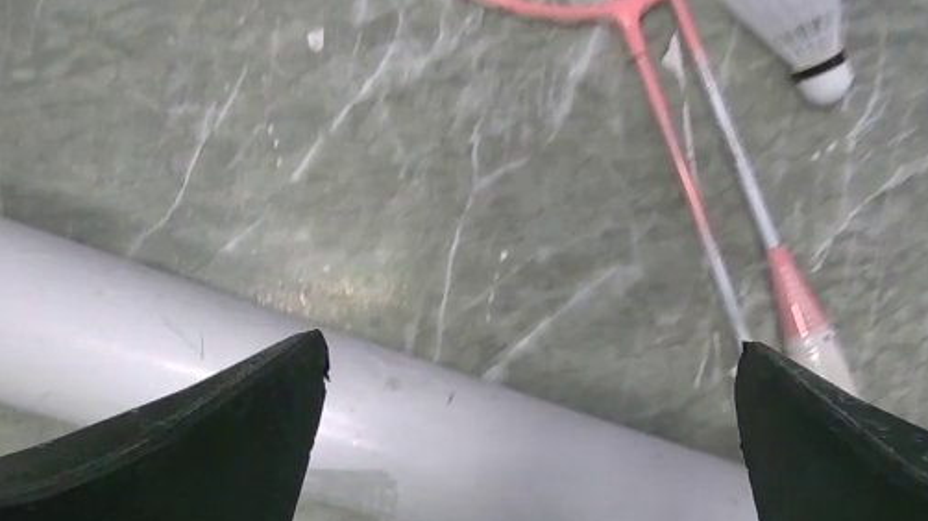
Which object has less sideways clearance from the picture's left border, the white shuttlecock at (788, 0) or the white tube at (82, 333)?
The white tube

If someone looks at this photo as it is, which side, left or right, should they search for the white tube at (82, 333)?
Left

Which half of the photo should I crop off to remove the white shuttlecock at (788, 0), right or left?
Right

